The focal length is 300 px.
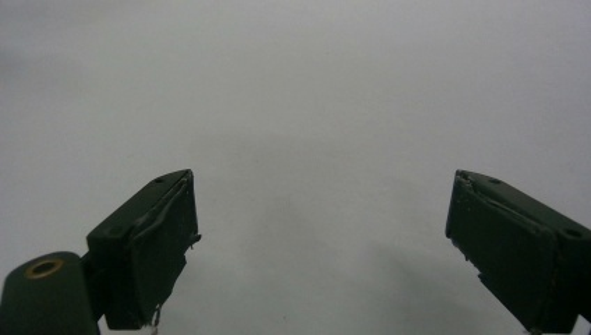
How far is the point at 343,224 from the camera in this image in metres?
0.126

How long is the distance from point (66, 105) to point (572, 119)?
0.945 ft

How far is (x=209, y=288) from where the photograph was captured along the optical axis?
0.110 m

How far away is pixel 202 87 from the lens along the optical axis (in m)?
0.185

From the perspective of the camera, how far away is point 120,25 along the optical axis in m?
0.240

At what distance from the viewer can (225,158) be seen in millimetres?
149

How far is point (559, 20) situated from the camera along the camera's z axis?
0.237 meters

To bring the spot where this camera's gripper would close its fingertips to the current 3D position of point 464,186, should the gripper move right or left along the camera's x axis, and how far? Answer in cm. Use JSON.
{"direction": "right", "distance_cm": 3.9}

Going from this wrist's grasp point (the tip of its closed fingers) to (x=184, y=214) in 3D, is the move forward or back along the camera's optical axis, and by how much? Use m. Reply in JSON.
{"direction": "back", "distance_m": 0.029}

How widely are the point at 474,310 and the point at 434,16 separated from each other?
0.744ft

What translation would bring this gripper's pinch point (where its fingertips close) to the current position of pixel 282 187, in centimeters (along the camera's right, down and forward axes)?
(-1.4, 0.1, 2.5)

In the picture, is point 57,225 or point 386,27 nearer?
point 57,225

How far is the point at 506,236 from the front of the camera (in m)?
0.071

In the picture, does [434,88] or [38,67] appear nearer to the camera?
[434,88]

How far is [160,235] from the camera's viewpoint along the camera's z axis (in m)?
0.071

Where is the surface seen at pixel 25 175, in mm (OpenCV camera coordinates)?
(-129, 3, 144)

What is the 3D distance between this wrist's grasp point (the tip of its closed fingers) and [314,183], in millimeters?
27

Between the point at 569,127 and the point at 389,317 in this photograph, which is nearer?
the point at 389,317

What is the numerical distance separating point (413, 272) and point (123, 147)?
147mm

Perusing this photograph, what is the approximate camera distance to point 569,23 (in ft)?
0.765

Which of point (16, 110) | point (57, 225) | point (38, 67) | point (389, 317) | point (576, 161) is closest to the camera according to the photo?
point (389, 317)

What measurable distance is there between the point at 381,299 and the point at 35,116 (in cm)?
20.4

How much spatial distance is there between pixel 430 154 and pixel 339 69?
8.3 centimetres

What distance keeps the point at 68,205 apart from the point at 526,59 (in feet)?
0.923

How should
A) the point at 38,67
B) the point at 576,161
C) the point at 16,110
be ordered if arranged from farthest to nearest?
the point at 38,67, the point at 16,110, the point at 576,161

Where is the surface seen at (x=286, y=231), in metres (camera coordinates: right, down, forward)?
(-0.003, 0.026, 0.124)

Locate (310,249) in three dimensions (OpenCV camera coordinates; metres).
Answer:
(0.006, 0.032, 0.119)
